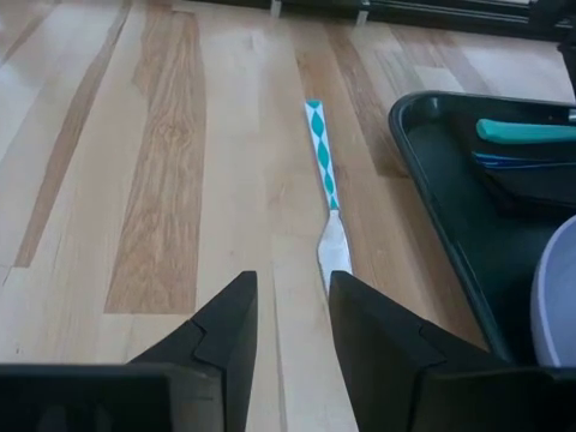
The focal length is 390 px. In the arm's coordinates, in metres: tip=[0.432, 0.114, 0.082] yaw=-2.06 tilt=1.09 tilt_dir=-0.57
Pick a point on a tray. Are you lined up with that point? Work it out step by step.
Tray: pixel (493, 244)
Where the gripper would land if lowered vertically: (251, 392)
Error right in the picture ≈ 0.161 m
Error up in the picture ≈ 0.100 m
Picture right, in the arm's axes = (cos(yaw), sin(yaw)) = (cos(-2.06), sin(-2.06)) = (-0.470, -0.883)
Picture up, in the arm's axes = (-sin(yaw), cos(yaw)) = (0.883, -0.470)
Move = error right × picture right + error up × picture up = 0.161 × (-0.470, -0.883) + 0.100 × (0.883, -0.470) = (0.013, -0.189) m
Goal = tip + move = (0.432, 0.114) + (0.013, -0.189) = (0.445, -0.075) m
Length of the move = √(0.013² + (-0.189)²) = 0.189 m
Lined up (within 0.02 m)? 0.189 ≥ 0.02, so no
